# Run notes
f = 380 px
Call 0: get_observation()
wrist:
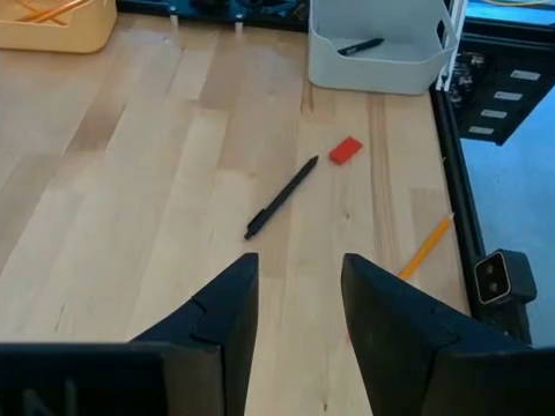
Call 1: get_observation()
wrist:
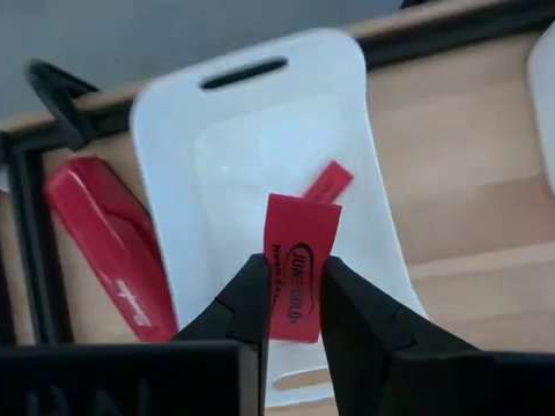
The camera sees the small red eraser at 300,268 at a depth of 10cm.
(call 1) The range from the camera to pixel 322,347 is 25cm.
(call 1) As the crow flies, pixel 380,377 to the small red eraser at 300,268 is 4cm.
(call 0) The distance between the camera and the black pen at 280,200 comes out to 43cm.
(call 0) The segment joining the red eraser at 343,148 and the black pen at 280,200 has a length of 12cm.
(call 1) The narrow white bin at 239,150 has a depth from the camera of 29cm.
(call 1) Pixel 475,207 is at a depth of 27cm.
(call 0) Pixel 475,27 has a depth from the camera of 63cm.
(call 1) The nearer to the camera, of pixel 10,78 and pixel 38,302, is pixel 38,302.
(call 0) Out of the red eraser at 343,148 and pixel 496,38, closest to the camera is the red eraser at 343,148.
